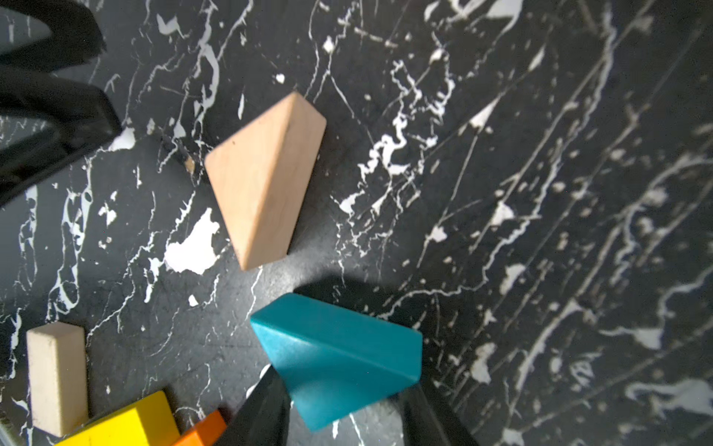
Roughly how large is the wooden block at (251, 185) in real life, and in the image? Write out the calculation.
Real size ≈ 4.7 cm
Opposite edges: (233, 246), (278, 102)
Size in pixels = sqrt((278 - 233)^2 + (246 - 102)^2) = 151 px
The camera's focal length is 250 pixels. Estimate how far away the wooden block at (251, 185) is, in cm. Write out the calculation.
Depth = focal length * real size / size in pixels = 250 * 4.7 / 151 = 7.8 cm
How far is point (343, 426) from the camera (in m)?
0.11
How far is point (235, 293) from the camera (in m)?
0.12
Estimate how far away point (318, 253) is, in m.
0.11
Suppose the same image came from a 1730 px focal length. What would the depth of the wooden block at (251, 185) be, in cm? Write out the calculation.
Depth = focal length * real size / size in pixels = 1730 * 4.7 / 151 = 53.8 cm
